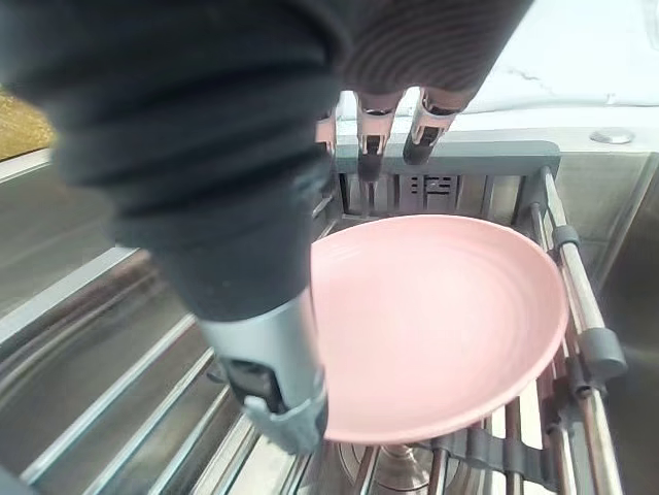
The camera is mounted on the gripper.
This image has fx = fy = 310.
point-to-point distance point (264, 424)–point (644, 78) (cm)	49.2
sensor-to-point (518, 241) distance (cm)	20.8
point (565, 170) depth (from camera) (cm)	26.3
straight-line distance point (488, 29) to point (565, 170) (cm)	26.3
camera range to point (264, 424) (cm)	6.9
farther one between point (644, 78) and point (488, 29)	point (644, 78)
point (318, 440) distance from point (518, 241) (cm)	19.5
